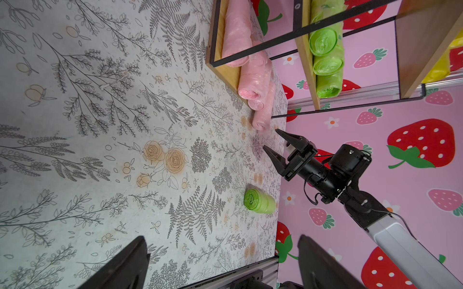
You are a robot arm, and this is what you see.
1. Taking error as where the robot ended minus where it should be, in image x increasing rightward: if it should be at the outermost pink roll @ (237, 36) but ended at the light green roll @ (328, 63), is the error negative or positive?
Positive.
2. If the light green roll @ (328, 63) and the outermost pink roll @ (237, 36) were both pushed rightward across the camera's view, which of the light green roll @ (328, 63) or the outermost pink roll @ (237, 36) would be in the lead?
The light green roll.
